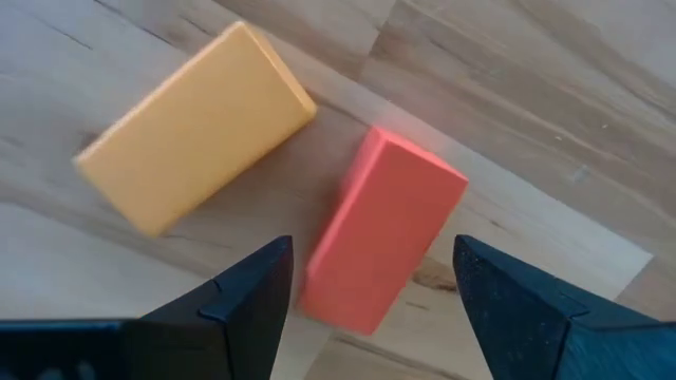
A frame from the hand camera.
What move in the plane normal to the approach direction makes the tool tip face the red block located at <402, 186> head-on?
right 0.6 cm, then up 2.3 cm
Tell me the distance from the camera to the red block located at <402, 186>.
9.6 cm
